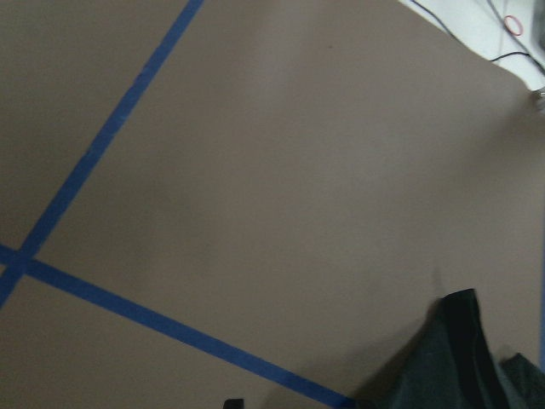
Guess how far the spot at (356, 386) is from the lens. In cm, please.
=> I'd say 28cm.
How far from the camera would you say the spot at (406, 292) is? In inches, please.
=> Around 13in.
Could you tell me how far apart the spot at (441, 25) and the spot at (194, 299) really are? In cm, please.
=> ~59cm
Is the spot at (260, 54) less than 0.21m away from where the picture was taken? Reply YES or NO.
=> NO
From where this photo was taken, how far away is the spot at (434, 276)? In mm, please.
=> Depth: 332mm.
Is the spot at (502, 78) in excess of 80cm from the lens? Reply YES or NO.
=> NO
